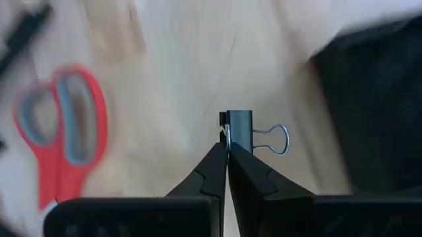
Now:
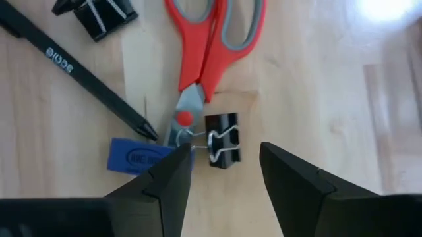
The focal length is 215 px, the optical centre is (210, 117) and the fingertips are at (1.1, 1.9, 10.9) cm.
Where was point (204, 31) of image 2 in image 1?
[54, 153]
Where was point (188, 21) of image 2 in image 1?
[39, 146]
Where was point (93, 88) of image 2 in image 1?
out of view
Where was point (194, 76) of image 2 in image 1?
[51, 194]
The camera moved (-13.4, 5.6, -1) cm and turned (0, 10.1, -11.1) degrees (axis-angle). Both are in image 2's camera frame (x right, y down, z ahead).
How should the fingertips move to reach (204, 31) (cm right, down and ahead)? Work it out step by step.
Match in image 1: (54, 153)
Lens distortion: small
Without the rotation = (54, 153) rotated by (0, -10.1, 11.1) degrees = (-18, 119)
Shift in x = -18 - 204 = -222 px
Pixels from centre = -18 - 210 = -228 px
Depth = (focal length * move right - pixels from centre * move ahead) / shift = (215 * (-13.4) - (-228) * (-1)) / (-222) = (-2881 - 228) / (-222) = -3109 / (-222) = 14.0 cm
Right of the camera = (x - centre x) * depth / focal length = (204 - 210) * 14.0 / 215 = -0.4 cm
Down from the camera = (y - centre y) * depth / focal length = (31 - 117) * 14.0 / 215 = -5.6 cm
Offset = (right, down, depth) - fingertips = (-0.4, -5.6, 14.0) - (1.1, 1.9, 10.9) = (-1.5, -7.5, 3.1) cm
Between the fingers? no
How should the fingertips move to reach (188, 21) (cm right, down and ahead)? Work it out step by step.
Match in image 1: (39, 146)
Lens distortion: small
Without the rotation = (39, 146) rotated by (0, -10.1, 11.1) degrees = (-37, 108)
Shift in x = -37 - 188 = -225 px
Pixels from centre = -37 - 210 = -247 px
Depth = (focal length * move right - pixels from centre * move ahead) / shift = (215 * (-13.4) - (-247) * (-1)) / (-225) = (-2881 - 247) / (-225) = -3128 / (-225) = 13.9 cm
Right of the camera = (x - centre x) * depth / focal length = (188 - 210) * 13.9 / 215 = -1.4 cm
Down from the camera = (y - centre y) * depth / focal length = (21 - 117) * 13.9 / 215 = -6.2 cm
Offset = (right, down, depth) - fingertips = (-1.4, -6.2, 13.9) - (1.1, 1.9, 10.9) = (-2.5, -8.1, 3.0) cm
Between the fingers? no
